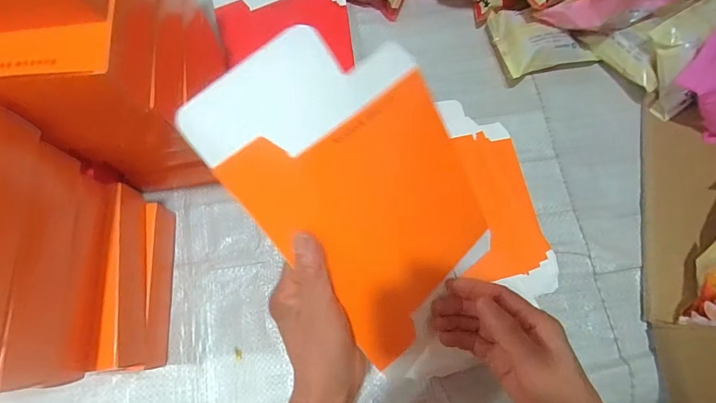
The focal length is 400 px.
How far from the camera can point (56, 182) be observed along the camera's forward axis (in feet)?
0.900

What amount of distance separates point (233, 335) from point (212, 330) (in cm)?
2.2

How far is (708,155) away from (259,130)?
472mm

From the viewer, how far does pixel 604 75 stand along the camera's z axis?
46.5 centimetres

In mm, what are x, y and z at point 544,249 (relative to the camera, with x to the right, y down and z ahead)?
(187, 48, 400)

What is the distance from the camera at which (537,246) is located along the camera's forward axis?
15.68 inches

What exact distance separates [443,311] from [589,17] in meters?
0.343

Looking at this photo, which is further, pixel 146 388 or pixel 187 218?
pixel 187 218

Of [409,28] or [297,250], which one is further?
[409,28]

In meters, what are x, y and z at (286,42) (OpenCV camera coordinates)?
(-0.040, -0.088, 0.221)

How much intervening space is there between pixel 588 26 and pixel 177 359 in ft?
1.762

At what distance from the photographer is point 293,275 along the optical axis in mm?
253

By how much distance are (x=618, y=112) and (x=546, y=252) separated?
0.645 feet

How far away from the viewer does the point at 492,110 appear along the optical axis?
45.6cm

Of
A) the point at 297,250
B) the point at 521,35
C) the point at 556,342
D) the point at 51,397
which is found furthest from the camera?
the point at 521,35

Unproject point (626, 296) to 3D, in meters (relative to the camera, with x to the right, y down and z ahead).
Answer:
(0.267, 0.094, 0.396)

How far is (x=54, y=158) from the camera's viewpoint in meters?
0.272

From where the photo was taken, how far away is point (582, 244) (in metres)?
0.409

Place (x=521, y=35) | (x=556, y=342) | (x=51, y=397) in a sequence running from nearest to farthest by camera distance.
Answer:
(x=556, y=342)
(x=51, y=397)
(x=521, y=35)

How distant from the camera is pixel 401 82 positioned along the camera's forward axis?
243 millimetres

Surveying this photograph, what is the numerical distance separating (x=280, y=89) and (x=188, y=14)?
20.5cm

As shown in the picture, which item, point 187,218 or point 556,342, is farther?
point 187,218

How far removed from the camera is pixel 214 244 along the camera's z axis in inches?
16.47
